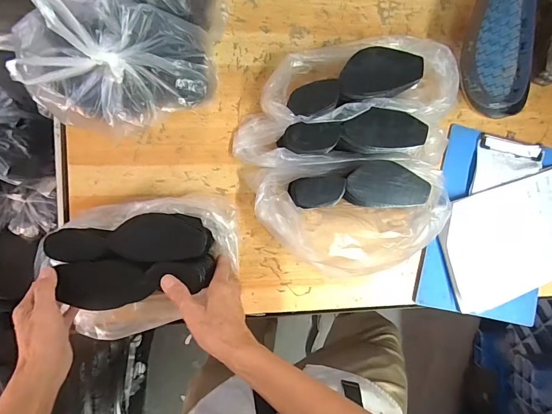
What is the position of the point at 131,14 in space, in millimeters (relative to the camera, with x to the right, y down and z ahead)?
(-177, -237, 444)

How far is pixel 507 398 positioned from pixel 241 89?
5.104ft

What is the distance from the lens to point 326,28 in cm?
57.3

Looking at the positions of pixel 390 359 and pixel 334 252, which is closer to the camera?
pixel 334 252

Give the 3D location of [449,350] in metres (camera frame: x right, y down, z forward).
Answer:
(0.661, 0.549, 1.321)

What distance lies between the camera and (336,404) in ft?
1.209

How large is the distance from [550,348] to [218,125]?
52.01 inches

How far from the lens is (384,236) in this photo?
485 mm

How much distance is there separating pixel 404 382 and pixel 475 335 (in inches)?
35.99

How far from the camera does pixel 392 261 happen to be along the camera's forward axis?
528 mm

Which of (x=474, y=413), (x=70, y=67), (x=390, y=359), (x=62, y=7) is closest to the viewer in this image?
(x=62, y=7)

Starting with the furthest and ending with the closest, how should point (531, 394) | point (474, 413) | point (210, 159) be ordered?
point (474, 413) > point (531, 394) > point (210, 159)

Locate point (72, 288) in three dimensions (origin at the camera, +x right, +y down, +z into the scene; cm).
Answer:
(-26.7, 10.7, 47.9)

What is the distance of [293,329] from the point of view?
1.353 meters

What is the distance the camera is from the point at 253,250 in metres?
0.585

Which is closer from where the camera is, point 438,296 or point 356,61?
point 356,61

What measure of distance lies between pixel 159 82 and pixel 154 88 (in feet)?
0.034

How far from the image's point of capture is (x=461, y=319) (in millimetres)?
1307

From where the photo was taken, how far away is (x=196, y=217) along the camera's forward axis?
1.741 feet

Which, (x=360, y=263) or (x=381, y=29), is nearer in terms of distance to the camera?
(x=360, y=263)

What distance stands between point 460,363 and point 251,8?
1.456 metres

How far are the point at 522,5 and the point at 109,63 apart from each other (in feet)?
1.986

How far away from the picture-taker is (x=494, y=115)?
0.574 metres
